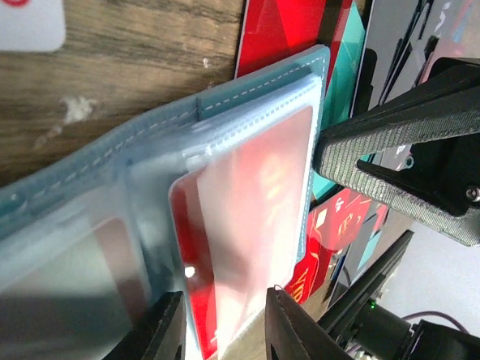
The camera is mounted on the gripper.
For the fingertips to meet the red VIP card at pixel (282,26), what sideways, vertical and forward/back shift is required (cm)? No need to be exact. Return JSON. Use signs: + is right and down and forward.
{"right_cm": 2, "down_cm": -8, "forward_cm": 3}
